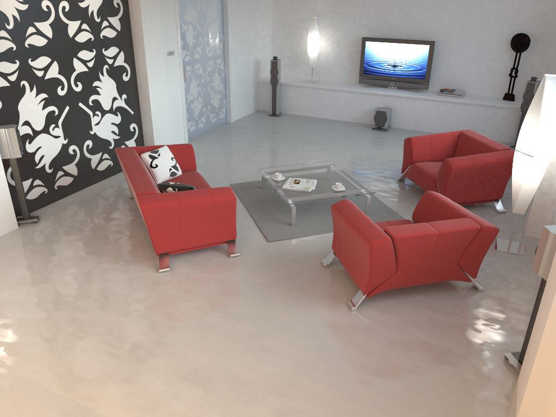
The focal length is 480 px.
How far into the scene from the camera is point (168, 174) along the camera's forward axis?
5.65 m

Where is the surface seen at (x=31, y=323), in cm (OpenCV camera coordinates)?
(-199, 93, 389)

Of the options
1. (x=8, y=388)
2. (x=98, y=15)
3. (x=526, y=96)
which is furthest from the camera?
(x=526, y=96)

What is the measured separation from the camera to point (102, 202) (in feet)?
19.8

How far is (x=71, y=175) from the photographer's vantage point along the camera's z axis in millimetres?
6172

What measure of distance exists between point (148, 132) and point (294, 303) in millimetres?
4142

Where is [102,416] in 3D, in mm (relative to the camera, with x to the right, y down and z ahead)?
(-1115, 1326, 3067)

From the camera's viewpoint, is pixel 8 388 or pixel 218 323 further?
pixel 218 323

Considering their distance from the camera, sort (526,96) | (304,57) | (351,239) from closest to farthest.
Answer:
(351,239), (526,96), (304,57)

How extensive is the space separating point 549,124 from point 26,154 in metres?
5.50

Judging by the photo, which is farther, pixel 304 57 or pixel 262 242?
pixel 304 57

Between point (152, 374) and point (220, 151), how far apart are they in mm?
4929

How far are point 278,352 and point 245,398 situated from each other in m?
0.50

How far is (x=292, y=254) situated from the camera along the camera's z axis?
4.92 metres

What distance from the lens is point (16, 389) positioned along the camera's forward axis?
10.7ft

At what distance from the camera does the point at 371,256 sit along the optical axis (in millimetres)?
3796

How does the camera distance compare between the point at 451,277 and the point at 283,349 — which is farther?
the point at 451,277

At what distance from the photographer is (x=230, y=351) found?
11.9 feet

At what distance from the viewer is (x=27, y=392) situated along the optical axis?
128 inches

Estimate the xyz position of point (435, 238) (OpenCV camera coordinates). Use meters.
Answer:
(1.26, 0.24, 3.85)

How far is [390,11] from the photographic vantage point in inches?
357

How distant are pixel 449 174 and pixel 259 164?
290cm

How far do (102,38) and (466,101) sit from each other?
604 cm
